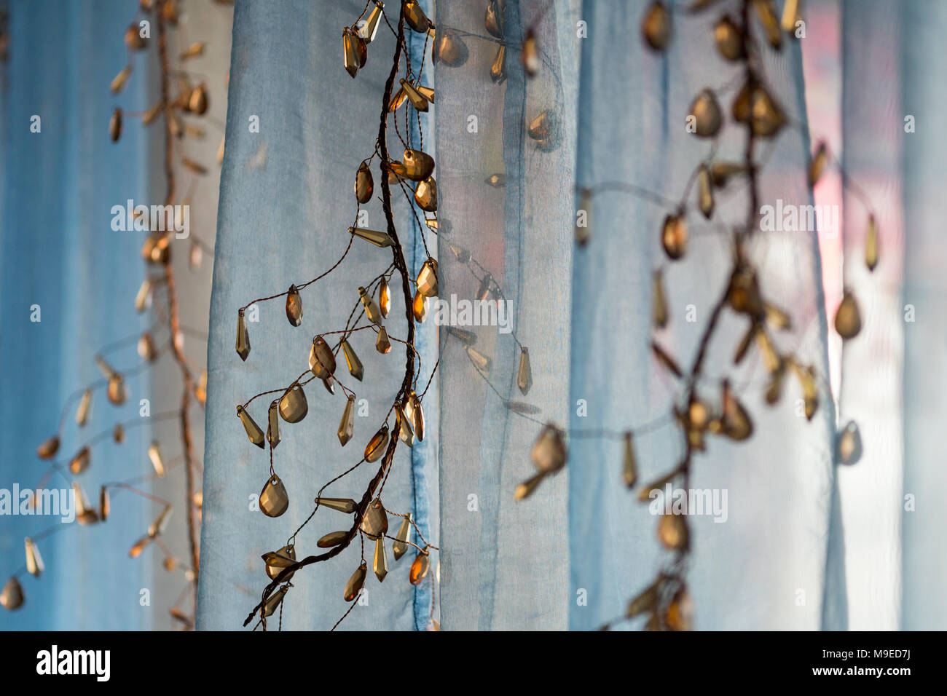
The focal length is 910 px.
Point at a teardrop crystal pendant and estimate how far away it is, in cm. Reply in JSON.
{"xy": [734, 416], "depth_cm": 31.5}
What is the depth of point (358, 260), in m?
0.39
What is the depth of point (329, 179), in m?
0.38
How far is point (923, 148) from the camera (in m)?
0.32
